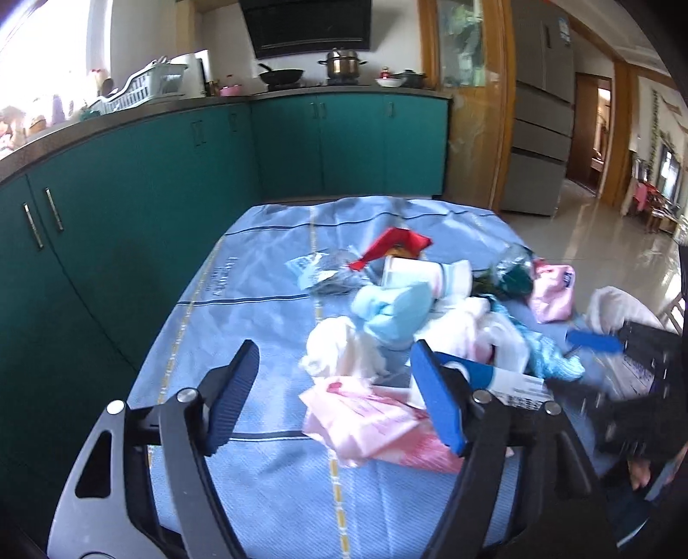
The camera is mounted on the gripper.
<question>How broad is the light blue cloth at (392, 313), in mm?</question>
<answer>About 60 millimetres, judging by the image.</answer>
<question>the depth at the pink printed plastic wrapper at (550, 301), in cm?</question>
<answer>About 23.1 centimetres.</answer>
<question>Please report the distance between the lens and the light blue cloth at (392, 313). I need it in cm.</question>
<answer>20.5 centimetres from the camera.</answer>
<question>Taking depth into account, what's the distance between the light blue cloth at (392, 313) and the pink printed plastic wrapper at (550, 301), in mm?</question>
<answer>About 208 millimetres apart.</answer>
